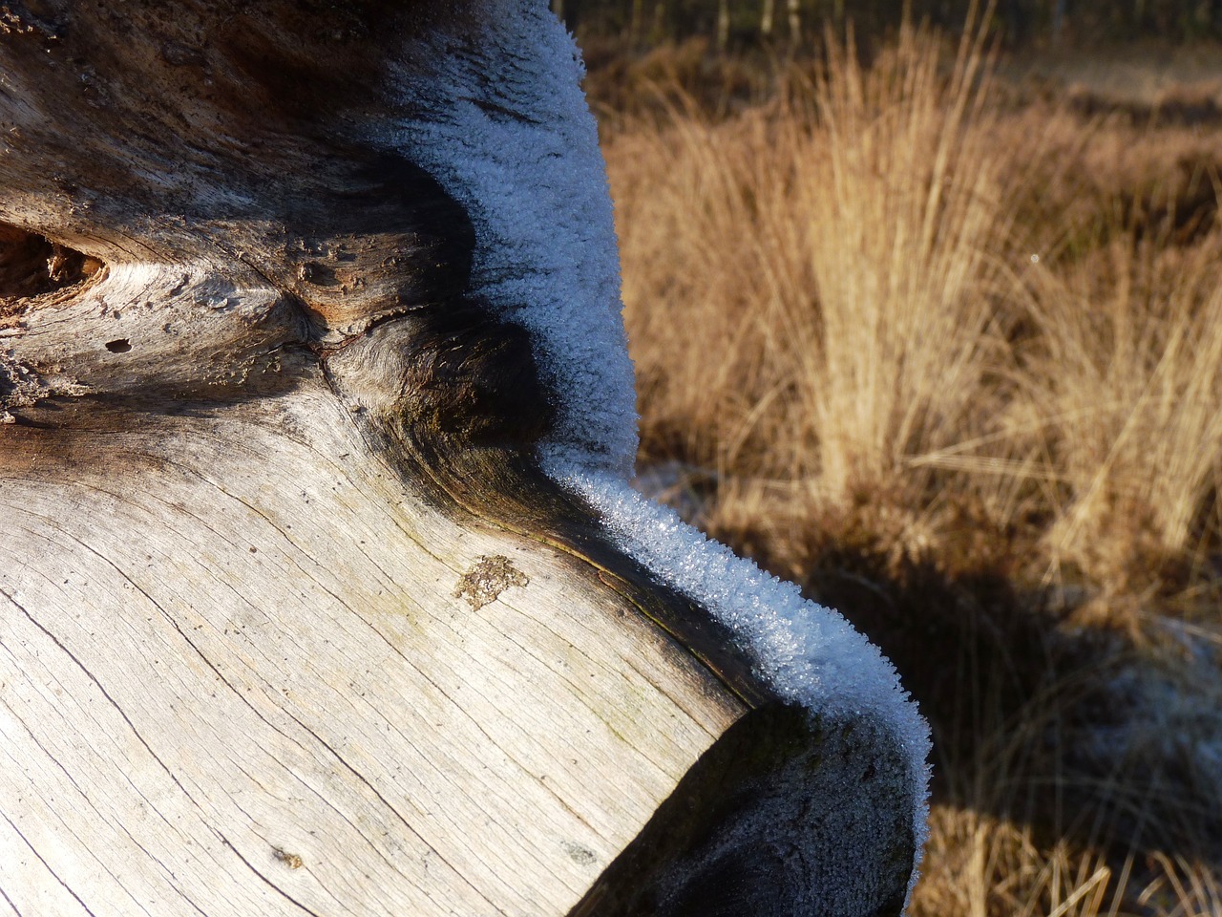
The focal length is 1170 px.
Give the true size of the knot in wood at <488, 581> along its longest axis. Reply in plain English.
My estimate is 0.8 inches.
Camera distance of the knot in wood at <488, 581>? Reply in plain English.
Roughly 13.4 inches from the viewpoint.
